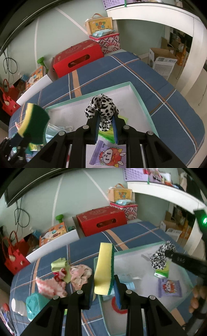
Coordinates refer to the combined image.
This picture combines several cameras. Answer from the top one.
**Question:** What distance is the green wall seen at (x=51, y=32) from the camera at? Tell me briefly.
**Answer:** I'd say 40.5 cm.

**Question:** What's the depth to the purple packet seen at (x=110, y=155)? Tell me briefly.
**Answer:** Estimated at 11.7 cm.

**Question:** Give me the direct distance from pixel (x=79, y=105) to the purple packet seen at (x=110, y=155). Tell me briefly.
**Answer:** Roughly 16.4 cm in a straight line.

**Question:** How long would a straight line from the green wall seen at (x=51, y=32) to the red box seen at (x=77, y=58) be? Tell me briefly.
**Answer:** 38.5 cm

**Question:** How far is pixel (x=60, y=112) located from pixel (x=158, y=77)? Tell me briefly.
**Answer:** ~36.6 cm

